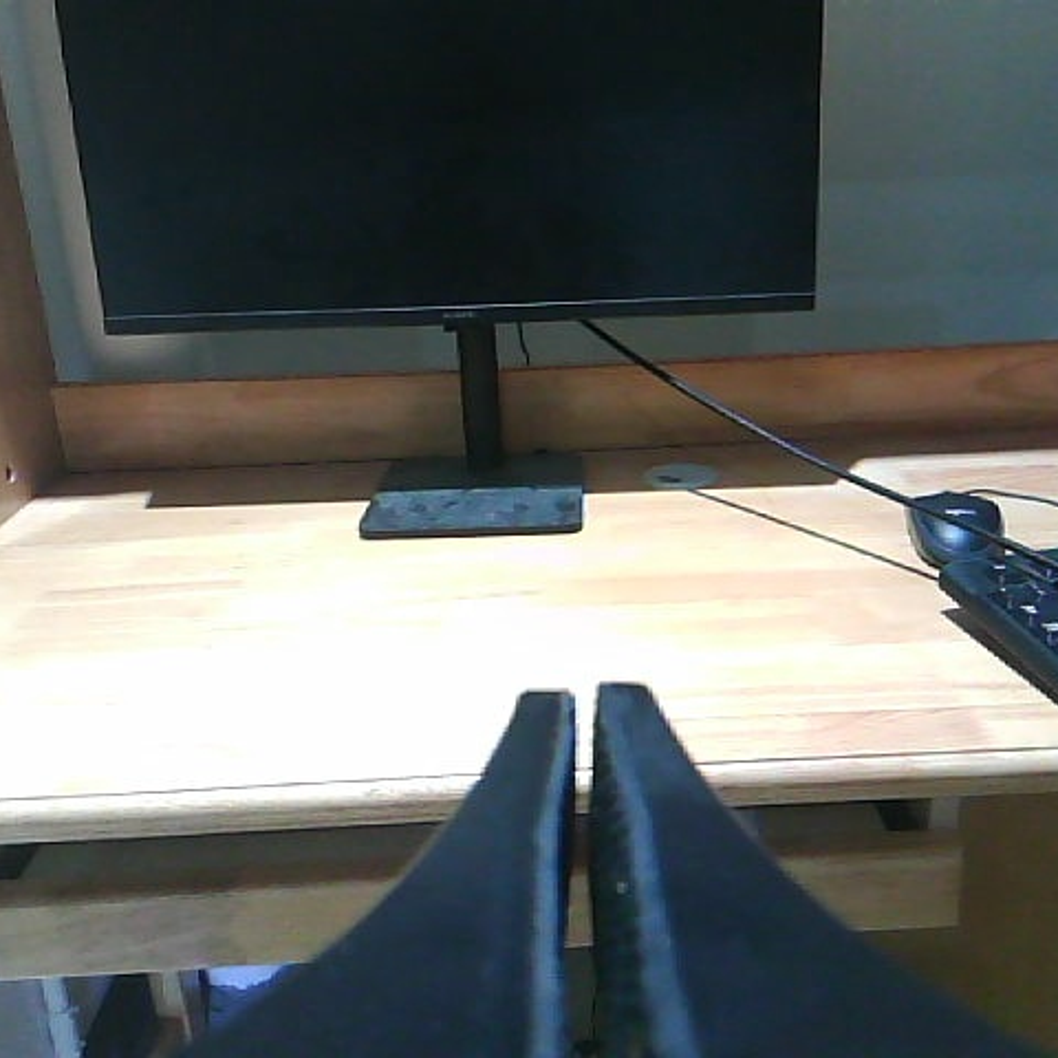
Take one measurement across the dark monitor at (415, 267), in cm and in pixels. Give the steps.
Real size ≈ 52.7 cm
Edge pixels: (98, 267), (814, 267)
Size in pixels = 814 - 98 = 716 px
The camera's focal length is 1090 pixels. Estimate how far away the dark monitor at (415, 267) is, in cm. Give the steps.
Distance = focal length × real size / size in pixels = 1090 × 52.7 / 716 = 80.2 cm
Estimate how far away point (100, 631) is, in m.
0.69
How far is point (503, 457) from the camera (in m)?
0.96
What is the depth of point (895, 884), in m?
0.57
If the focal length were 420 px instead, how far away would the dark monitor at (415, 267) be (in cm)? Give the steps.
Distance = focal length × real size / size in pixels = 420 × 52.7 / 716 = 30.9 cm
